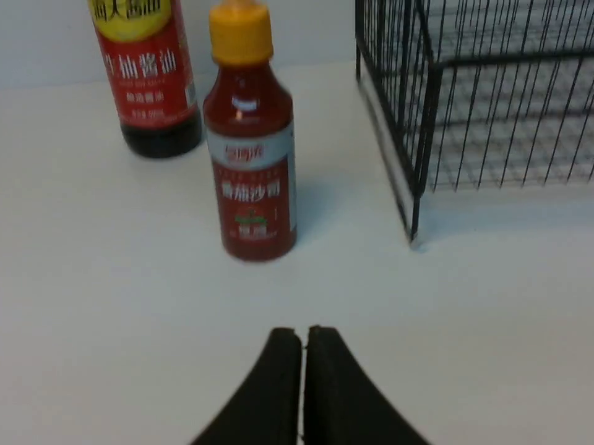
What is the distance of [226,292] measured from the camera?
0.343 metres

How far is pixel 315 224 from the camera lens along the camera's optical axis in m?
0.391

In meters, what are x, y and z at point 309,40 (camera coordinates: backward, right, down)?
(-0.566, 0.013, -0.183)

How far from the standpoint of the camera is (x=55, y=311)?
1.096 feet

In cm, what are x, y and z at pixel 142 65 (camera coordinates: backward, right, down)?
(-39.8, -11.0, -11.1)

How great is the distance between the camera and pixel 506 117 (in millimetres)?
489

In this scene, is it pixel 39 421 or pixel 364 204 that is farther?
pixel 364 204

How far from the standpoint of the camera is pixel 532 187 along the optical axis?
0.417m

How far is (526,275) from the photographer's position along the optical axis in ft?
1.143

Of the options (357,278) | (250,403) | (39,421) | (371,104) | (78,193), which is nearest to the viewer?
(250,403)

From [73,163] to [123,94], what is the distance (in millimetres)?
83

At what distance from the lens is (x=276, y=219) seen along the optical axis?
342 millimetres

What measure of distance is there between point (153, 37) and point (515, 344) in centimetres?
30.4

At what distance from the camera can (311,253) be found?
1.206ft

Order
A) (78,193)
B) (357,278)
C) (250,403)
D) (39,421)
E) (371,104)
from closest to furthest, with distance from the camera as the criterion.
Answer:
(250,403) < (39,421) < (357,278) < (78,193) < (371,104)

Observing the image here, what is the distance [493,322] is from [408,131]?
0.145 meters

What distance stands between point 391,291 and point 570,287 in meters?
0.107

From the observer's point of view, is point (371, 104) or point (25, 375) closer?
point (25, 375)

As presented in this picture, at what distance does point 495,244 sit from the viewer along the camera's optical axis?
14.60 inches

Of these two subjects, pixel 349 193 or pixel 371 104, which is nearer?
pixel 349 193

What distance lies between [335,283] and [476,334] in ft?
0.285

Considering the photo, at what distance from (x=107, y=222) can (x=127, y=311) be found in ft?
0.299

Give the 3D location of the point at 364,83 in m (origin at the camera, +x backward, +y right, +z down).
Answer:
(-0.550, 0.066, -0.136)
